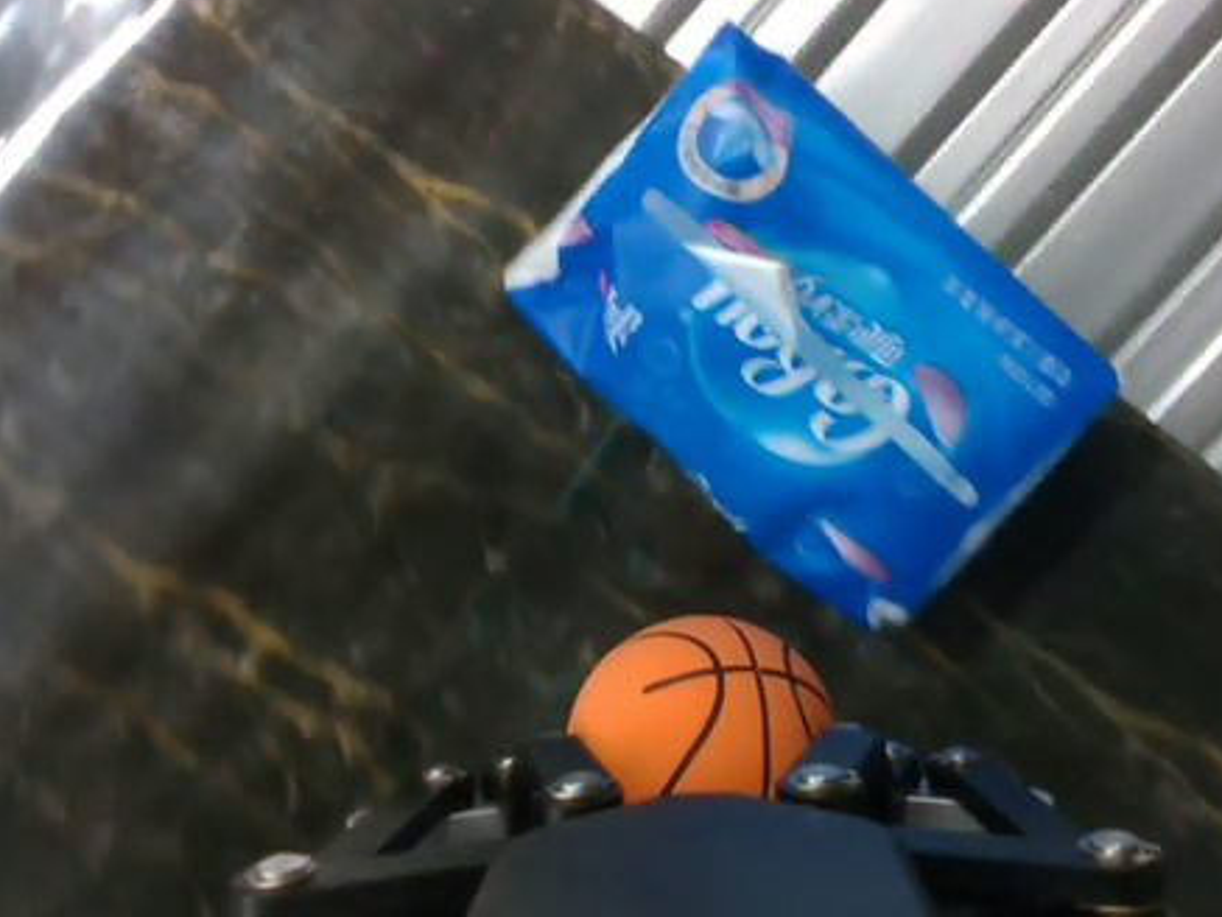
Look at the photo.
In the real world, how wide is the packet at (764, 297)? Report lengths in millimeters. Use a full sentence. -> For the packet at (764, 297), the width is 95 mm.
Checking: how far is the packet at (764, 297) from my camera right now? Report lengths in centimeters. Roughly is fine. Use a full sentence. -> The camera is separated from the packet at (764, 297) by 31 cm.
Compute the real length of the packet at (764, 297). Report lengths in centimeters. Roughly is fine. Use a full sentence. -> At its longest, the packet at (764, 297) measures roughly 14 cm.
